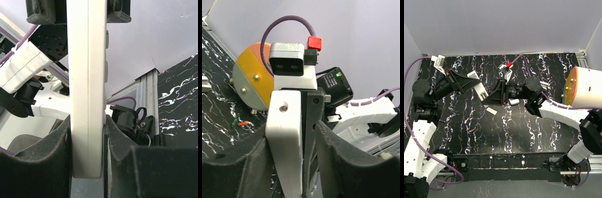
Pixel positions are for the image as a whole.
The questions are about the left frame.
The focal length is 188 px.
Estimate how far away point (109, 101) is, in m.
0.823
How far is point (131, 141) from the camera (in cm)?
9.2
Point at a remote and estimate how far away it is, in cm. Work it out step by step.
Location: (87, 68)
Edges: (69, 84), (104, 84)
Span in pixels = 104 - 69 = 35 px
True span ~ 1.9 cm
Depth = focal length * true span / span in pixels = 188 * 1.9 / 35 = 10.2 cm
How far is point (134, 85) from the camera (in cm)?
76.2
